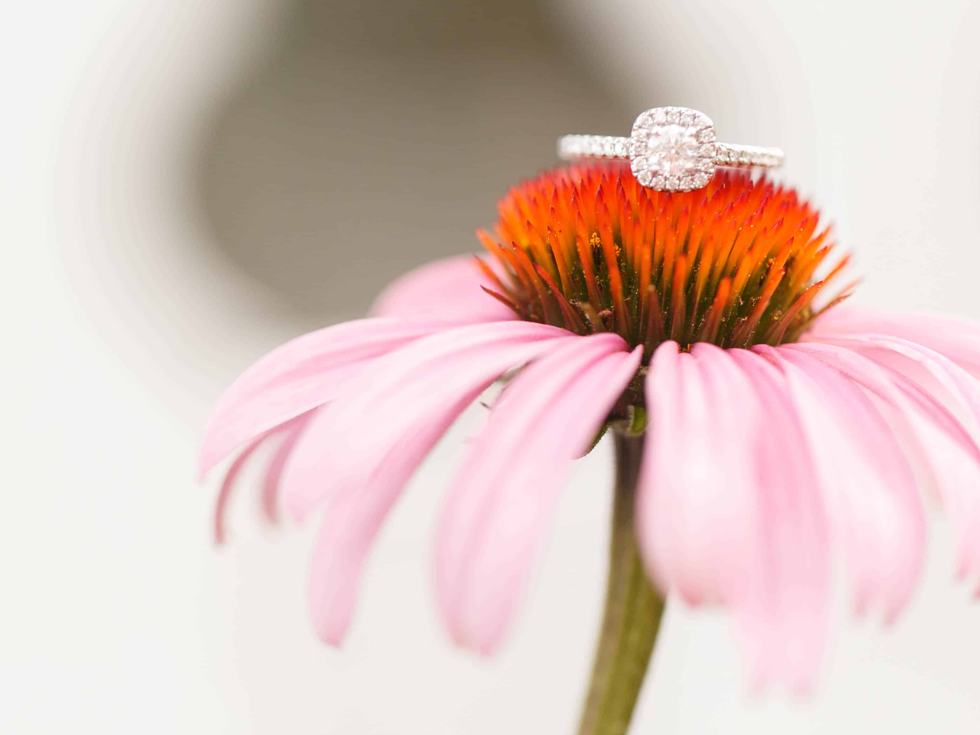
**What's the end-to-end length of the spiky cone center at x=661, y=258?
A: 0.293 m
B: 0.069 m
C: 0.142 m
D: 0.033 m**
D

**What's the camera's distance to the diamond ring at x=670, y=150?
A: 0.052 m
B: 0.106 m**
B

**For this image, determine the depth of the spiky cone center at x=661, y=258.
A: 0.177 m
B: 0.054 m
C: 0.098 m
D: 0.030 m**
C

